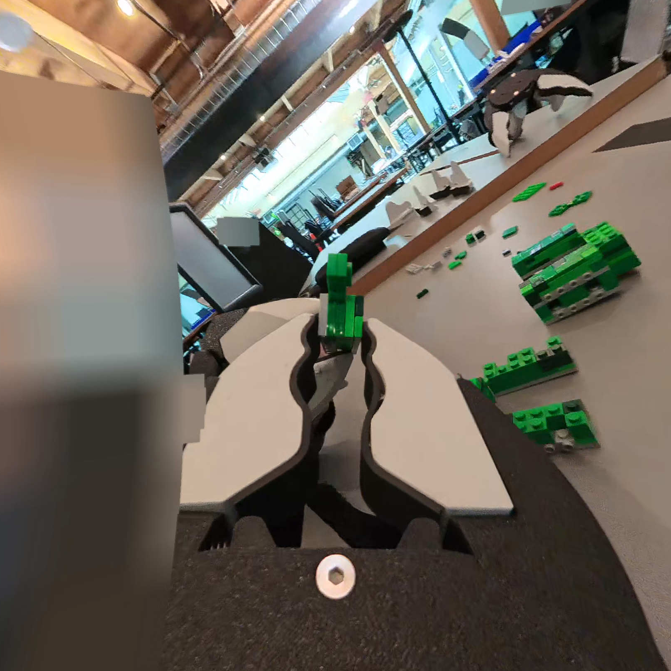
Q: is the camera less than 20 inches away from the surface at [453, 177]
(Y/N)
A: N
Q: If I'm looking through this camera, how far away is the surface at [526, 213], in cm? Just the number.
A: 42.8
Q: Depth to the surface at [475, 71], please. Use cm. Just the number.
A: 496.0
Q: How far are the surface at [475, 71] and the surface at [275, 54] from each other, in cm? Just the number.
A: 286.0
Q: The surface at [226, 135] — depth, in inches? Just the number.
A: 187.1
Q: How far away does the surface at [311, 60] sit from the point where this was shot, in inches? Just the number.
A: 180.8
